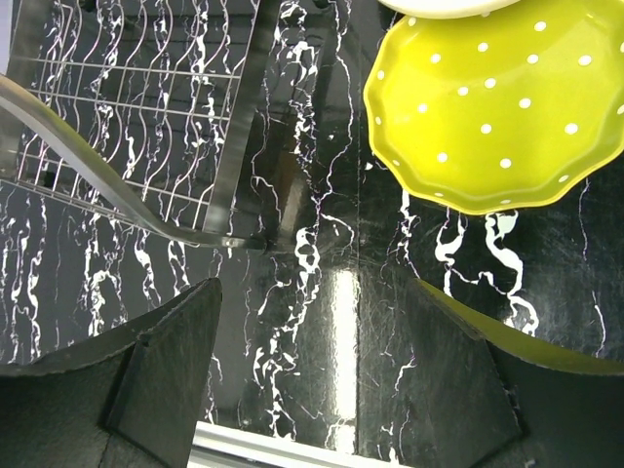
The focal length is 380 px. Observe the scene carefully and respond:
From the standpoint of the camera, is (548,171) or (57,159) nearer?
(548,171)

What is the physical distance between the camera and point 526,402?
65 mm

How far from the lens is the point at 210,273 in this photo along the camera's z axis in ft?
1.352

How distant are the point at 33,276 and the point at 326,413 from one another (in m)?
0.471

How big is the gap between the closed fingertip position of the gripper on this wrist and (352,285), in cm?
20.0

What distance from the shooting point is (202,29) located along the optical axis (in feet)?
1.454

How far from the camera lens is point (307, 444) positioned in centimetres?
35.2

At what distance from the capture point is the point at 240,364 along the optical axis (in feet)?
1.274

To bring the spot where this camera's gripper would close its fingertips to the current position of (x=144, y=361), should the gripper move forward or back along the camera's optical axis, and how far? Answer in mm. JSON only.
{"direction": "back", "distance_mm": 65}

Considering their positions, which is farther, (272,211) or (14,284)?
(14,284)

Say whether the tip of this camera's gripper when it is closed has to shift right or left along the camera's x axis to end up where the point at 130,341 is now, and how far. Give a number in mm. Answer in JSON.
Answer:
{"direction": "left", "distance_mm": 40}

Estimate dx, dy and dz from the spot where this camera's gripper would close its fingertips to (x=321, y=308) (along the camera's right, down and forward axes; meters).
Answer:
(0.007, 0.046, 0.207)

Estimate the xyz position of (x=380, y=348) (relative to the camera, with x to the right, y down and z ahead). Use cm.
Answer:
(5.6, 9.6, 33.1)

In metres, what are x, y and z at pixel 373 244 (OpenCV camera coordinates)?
(0.052, 0.005, 0.340)

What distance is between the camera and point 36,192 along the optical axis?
53.9 cm

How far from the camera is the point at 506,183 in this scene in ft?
0.948

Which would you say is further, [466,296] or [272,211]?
[272,211]

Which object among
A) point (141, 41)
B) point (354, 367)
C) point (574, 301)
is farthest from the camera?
point (141, 41)

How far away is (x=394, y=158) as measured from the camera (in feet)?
1.048

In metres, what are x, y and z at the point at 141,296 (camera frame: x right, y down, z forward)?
(-0.207, 0.070, 0.452)

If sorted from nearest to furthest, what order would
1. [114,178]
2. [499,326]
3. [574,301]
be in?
[499,326], [114,178], [574,301]

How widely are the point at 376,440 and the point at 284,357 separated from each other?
0.110 m

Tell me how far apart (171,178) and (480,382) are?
429 mm

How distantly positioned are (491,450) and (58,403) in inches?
3.15

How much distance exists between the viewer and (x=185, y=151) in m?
0.439

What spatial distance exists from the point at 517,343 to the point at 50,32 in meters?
0.737

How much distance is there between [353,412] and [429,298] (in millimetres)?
255
